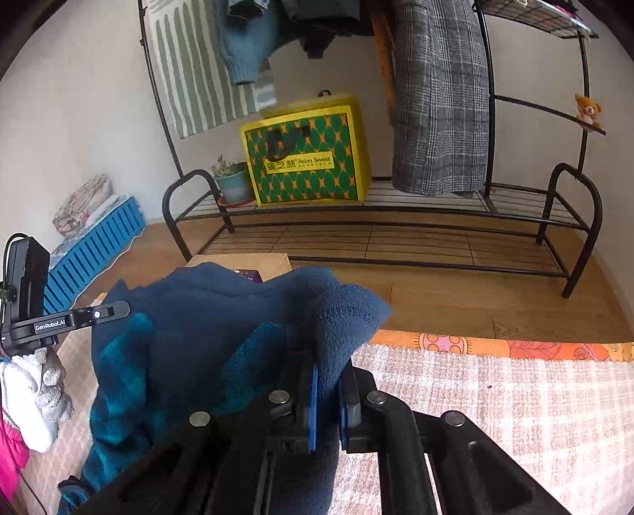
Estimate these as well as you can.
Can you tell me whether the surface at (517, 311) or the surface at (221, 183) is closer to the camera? surface at (517, 311)
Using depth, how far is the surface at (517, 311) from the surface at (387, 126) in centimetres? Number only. 72.6
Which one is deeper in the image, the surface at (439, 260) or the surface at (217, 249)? surface at (217, 249)
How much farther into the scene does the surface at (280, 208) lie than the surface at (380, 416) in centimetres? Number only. 69.5
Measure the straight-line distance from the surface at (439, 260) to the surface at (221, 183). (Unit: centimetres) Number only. 78.1
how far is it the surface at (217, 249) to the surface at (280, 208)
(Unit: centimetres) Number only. 47.9
